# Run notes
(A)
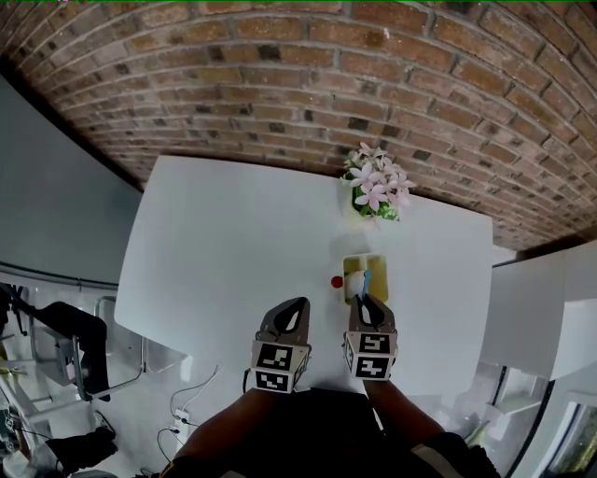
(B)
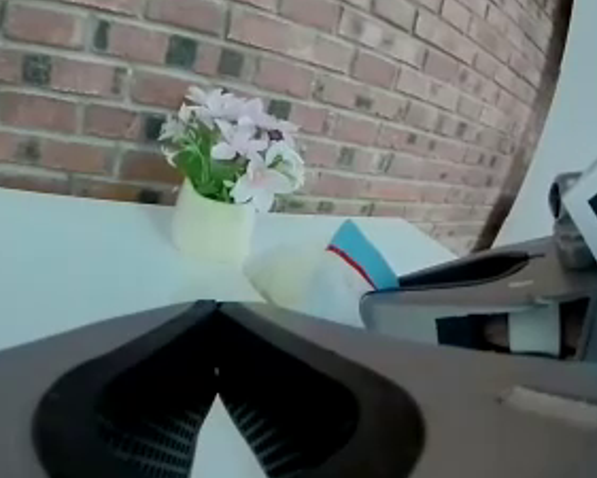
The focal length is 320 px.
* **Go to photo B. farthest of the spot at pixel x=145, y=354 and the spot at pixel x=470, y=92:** spot at pixel x=470, y=92
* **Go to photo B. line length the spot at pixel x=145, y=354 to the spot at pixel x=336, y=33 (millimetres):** 537
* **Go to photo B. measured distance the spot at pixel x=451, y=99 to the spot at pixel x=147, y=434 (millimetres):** 818
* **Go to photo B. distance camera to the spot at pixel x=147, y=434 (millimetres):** 70
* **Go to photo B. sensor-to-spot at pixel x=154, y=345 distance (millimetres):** 74
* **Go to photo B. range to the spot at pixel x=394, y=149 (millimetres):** 675
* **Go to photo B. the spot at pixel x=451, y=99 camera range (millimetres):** 693
